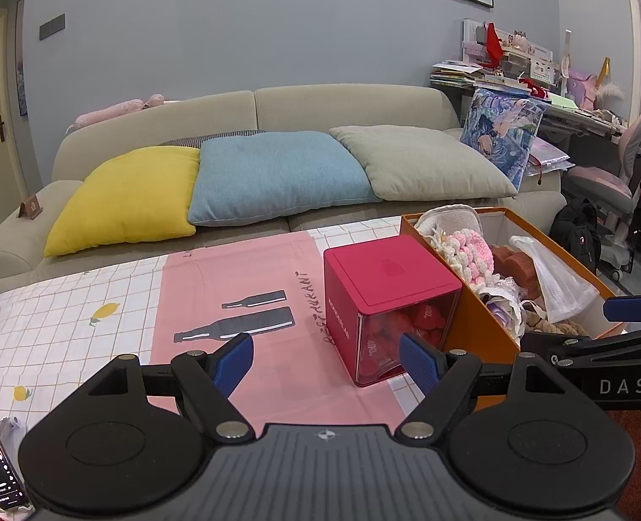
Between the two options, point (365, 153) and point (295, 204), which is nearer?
point (295, 204)

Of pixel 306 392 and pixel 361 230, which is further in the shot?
pixel 361 230

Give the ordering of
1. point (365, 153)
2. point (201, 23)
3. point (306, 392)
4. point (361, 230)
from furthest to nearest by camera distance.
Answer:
point (201, 23) > point (365, 153) > point (361, 230) > point (306, 392)

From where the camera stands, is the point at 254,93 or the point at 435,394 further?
the point at 254,93

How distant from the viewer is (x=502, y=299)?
1.076ft

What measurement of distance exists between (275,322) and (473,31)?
192.1 centimetres

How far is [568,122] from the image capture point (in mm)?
1147

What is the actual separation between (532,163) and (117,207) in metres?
1.247

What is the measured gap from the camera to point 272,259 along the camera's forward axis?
1.865 feet

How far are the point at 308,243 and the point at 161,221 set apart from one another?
32.2 centimetres

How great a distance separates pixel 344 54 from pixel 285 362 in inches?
58.59

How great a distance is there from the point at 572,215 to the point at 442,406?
119.6cm

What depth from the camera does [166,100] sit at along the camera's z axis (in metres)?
1.225

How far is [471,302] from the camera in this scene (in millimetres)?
296

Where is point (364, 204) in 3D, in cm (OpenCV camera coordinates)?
(10.6, -13.5, 75.4)

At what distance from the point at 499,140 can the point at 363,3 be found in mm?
1019

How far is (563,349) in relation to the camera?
0.109 m

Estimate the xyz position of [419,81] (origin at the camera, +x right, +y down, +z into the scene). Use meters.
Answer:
(0.539, -0.991, 1.472)

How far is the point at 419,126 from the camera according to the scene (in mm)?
1375

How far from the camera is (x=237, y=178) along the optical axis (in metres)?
0.673

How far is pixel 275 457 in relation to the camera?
5.2cm

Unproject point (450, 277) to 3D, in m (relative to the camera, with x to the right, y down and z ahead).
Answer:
(0.140, 0.018, 0.319)

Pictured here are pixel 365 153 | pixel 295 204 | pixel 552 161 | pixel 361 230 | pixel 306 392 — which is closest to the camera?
pixel 306 392
